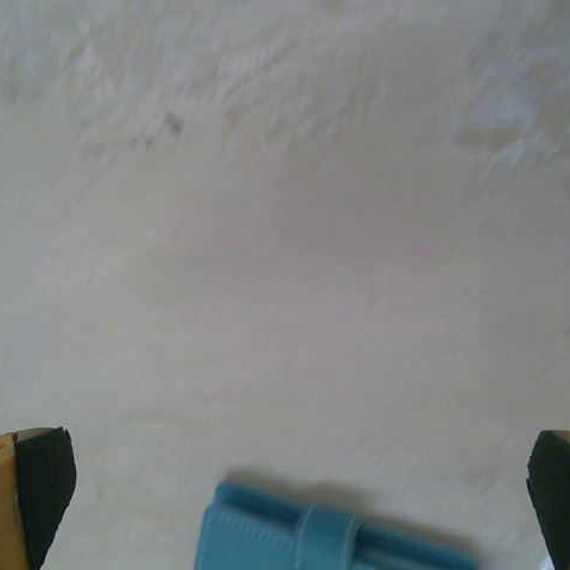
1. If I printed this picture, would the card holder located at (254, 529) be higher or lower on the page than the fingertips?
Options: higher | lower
lower
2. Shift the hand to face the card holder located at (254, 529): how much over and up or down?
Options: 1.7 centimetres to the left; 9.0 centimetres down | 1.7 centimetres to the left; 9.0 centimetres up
1.7 centimetres to the left; 9.0 centimetres down
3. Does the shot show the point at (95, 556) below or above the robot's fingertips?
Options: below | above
below
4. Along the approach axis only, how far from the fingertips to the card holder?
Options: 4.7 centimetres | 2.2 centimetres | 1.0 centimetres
4.7 centimetres
